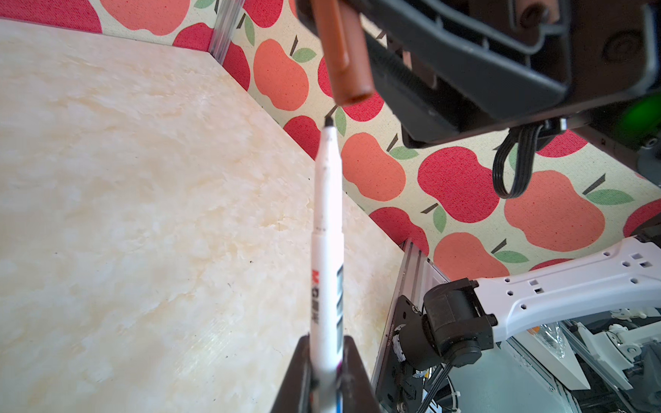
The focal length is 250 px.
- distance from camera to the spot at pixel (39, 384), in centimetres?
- 18.4 centimetres
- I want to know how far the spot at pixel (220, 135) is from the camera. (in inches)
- 19.0 inches
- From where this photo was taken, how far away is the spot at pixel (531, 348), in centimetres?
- 68.8 centimetres
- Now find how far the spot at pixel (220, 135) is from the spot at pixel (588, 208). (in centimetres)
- 74.4 centimetres
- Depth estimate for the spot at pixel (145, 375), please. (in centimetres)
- 22.0 centimetres
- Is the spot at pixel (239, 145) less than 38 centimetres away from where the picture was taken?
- Nope
